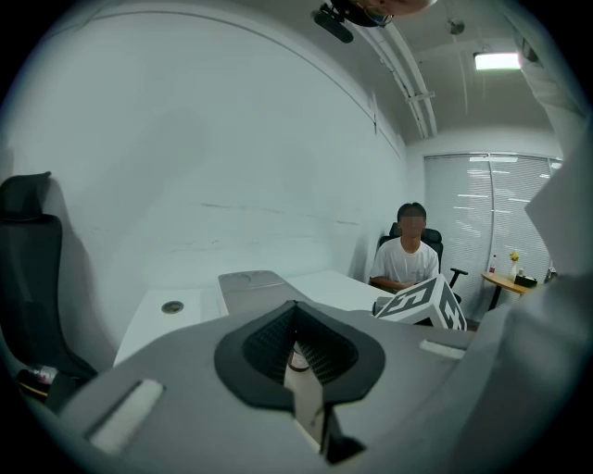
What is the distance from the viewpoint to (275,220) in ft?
2.008

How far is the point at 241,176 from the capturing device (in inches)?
19.61

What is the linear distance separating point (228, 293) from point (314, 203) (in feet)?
1.931

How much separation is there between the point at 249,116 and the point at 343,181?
654mm

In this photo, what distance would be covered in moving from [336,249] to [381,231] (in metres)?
0.773

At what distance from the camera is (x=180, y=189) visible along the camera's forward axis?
37.8 centimetres

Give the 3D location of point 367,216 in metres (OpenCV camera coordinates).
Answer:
(0.597, -0.157, 1.107)

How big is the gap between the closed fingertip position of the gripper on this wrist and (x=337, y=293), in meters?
0.536

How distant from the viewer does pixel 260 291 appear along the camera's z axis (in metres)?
0.359

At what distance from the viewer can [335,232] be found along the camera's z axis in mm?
874

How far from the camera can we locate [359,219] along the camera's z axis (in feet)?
3.405

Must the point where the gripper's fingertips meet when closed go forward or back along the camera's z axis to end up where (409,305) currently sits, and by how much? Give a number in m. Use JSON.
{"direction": "back", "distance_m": 0.021}

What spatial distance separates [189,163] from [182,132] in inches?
4.79

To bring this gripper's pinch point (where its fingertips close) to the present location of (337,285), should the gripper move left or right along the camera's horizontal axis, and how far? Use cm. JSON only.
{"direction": "right", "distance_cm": 19.3}

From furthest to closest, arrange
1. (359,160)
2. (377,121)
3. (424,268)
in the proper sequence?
(377,121) → (359,160) → (424,268)

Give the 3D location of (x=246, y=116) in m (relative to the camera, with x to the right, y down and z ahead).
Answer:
(-0.211, -0.492, 0.458)

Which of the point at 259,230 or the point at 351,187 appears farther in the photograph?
the point at 351,187

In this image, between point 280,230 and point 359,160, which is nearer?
point 280,230

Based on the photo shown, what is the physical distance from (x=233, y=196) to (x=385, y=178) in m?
1.509

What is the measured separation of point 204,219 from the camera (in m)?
0.443

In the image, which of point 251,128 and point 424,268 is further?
point 424,268

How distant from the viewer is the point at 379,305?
0.135 m

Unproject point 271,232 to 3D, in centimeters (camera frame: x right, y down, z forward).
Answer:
(-11.4, -0.8, 60.8)

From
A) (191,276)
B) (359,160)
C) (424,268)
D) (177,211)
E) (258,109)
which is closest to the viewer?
(177,211)

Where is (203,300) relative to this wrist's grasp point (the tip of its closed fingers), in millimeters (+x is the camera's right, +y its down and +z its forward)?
(-318, 166, 279)

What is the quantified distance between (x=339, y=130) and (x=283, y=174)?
574 millimetres

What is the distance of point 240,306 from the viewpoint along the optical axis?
27.6 cm
